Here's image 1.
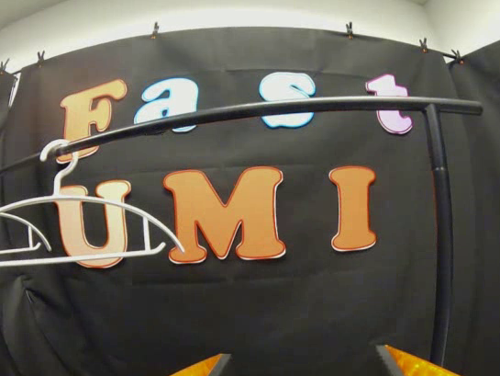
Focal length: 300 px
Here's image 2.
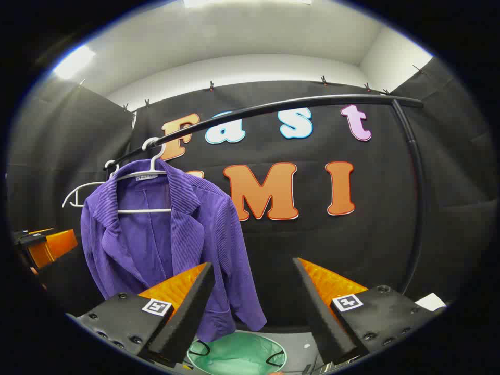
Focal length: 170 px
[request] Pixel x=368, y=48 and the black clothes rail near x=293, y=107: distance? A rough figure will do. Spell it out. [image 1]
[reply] One hundred seven centimetres.
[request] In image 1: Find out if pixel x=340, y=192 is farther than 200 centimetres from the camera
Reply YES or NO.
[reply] NO.
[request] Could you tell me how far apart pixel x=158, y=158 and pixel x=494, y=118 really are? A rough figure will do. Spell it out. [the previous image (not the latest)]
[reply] One hundred twenty-seven centimetres.
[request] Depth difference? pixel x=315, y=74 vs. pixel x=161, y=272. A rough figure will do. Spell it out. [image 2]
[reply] Fifty-seven centimetres.
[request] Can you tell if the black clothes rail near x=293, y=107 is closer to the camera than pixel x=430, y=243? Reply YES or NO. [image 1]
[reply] YES.
